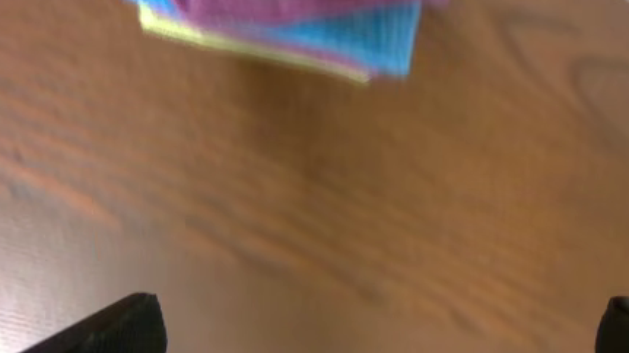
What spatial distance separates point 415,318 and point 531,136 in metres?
0.180

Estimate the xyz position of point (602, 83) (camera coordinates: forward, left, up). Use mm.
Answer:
(409, -269, 86)

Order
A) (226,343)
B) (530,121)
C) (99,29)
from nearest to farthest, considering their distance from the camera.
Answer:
(99,29), (226,343), (530,121)

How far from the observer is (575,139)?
1.310 ft

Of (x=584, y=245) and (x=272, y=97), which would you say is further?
(x=584, y=245)

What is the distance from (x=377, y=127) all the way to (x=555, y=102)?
0.176m

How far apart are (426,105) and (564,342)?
0.813ft

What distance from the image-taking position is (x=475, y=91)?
1.195ft

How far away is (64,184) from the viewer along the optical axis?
28.1 centimetres

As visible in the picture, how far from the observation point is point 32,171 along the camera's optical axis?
0.907 feet

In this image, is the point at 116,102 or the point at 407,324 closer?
the point at 116,102

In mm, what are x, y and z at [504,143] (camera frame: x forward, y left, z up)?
(374, -157, 27)

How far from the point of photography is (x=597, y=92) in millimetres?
408

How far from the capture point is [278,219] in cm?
31.9

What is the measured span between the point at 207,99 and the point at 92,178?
78mm

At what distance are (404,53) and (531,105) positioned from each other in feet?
0.572

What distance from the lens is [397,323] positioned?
1.145 feet

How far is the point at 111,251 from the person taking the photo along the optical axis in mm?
290

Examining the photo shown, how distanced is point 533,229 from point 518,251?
2.4 centimetres

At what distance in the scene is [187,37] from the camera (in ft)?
0.971

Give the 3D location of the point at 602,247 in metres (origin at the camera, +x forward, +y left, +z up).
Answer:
(0.413, -0.267, -0.067)

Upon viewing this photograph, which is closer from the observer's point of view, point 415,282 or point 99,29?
point 99,29

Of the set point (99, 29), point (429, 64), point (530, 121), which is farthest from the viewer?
point (530, 121)
